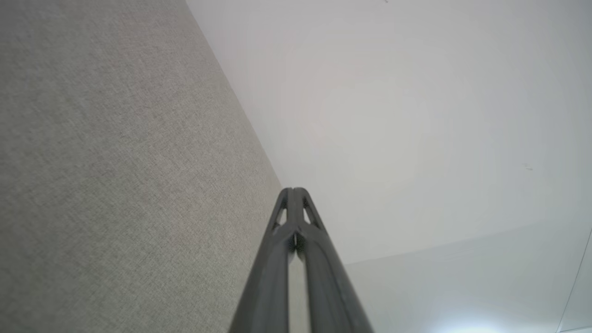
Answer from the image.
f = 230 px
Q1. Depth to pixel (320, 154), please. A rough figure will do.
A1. approximately 63 centimetres

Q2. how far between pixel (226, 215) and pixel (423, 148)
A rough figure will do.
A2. approximately 53 centimetres

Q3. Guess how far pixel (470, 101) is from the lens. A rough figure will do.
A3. approximately 50 centimetres

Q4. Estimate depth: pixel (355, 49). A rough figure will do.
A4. approximately 49 centimetres

